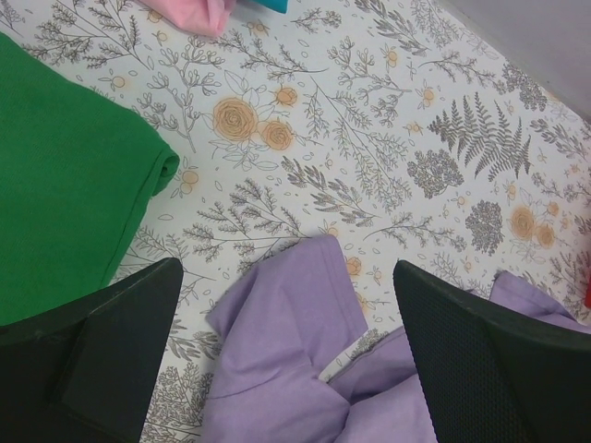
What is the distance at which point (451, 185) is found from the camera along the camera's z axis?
396 millimetres

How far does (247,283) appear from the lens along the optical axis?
31.0 cm

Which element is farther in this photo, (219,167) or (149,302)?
(219,167)

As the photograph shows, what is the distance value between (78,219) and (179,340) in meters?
0.121

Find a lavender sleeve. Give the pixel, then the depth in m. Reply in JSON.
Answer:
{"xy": [278, 351], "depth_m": 0.292}

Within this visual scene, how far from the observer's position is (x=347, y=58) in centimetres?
36.2

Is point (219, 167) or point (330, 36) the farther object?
point (330, 36)

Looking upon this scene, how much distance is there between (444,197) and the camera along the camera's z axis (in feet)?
1.287

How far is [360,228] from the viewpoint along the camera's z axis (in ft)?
1.163

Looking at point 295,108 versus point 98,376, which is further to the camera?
point 295,108

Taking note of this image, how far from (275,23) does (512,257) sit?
0.366 metres

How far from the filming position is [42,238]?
0.246 meters

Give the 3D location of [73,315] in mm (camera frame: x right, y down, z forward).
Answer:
(-52, 22, 86)

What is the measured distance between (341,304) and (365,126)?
0.579 ft

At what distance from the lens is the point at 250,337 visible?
0.282 metres

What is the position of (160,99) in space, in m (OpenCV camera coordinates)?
(-0.106, -0.104, 0.299)

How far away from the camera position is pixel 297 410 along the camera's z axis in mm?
292

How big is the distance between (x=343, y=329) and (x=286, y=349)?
2.51 inches
